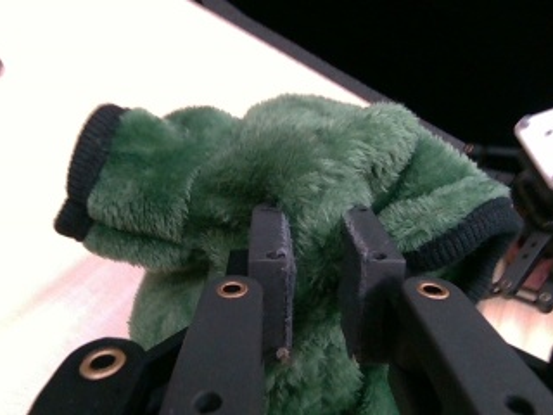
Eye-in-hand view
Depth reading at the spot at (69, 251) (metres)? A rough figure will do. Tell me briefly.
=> Looks like 0.24m.
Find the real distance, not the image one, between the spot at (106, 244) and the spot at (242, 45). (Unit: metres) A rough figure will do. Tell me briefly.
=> About 0.37m, straight-line.
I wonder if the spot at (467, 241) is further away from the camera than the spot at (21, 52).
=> No.
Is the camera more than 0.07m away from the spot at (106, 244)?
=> Yes.
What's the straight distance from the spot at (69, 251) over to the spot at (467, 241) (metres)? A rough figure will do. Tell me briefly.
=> About 0.23m, straight-line.
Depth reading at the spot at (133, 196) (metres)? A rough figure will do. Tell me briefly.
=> Depth: 0.11m.
